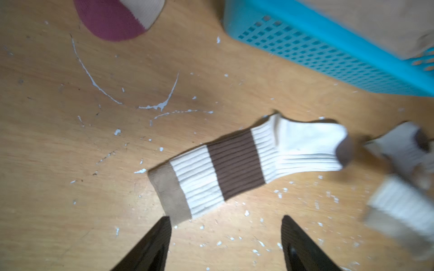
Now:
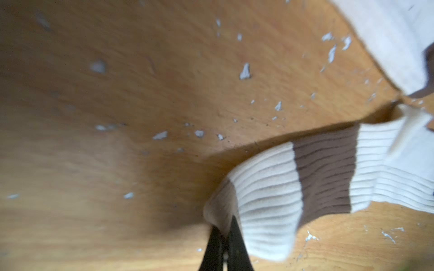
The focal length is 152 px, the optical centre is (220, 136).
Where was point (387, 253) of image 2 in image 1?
out of view
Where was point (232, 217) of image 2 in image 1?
moved
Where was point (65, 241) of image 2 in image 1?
out of view
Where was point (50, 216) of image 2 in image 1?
out of view
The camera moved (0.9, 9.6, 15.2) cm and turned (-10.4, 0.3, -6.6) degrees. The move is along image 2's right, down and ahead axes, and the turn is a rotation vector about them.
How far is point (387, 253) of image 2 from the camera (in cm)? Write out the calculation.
Same point in image 1: out of view, so can't triangulate
Depth ≈ 21.2 cm
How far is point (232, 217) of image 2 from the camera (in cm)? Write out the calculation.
Same point in image 1: it moved, so can't triangulate
Depth ≈ 8.8 cm
